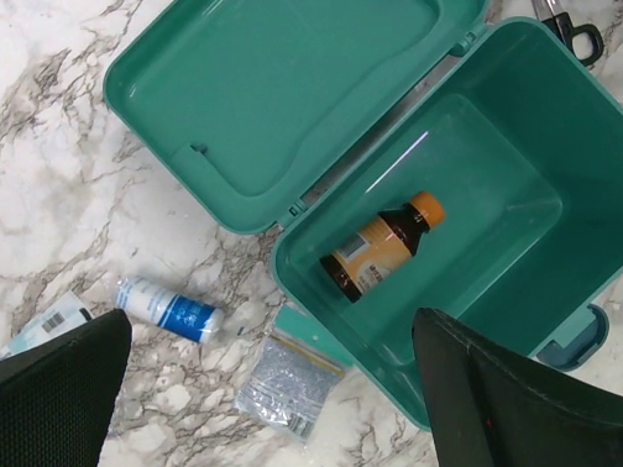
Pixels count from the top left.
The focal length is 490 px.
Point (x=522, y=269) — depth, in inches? 15.3 inches
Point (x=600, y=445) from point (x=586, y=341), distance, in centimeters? 26.9 centimeters
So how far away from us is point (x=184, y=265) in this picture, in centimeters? 40.6 centimeters
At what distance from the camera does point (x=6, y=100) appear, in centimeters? 40.4 centimeters
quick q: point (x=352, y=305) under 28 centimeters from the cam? no
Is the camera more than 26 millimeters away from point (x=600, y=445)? yes
